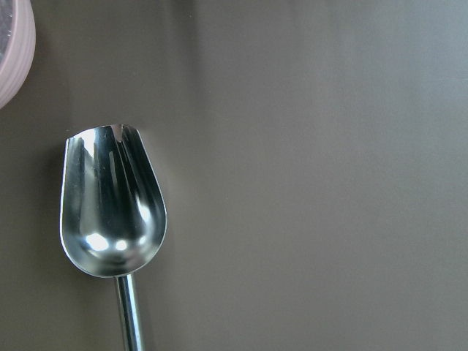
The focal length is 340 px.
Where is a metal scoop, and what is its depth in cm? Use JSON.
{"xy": [112, 208], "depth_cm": 32.3}
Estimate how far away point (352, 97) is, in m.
0.365
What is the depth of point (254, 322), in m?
0.363
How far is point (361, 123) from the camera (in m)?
0.367
